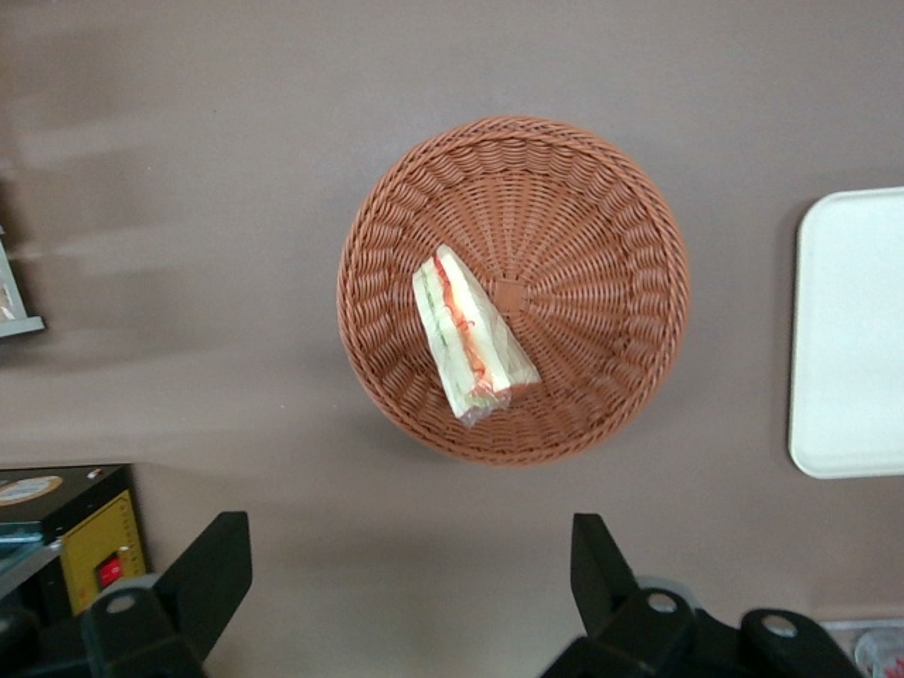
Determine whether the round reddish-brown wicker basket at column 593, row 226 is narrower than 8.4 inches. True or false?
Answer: false
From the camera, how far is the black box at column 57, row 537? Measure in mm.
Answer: 461 millimeters
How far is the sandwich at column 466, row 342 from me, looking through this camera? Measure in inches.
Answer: 16.5 inches
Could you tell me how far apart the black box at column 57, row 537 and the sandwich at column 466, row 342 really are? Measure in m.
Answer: 0.385 meters
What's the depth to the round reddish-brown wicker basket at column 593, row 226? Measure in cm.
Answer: 48.0 centimeters
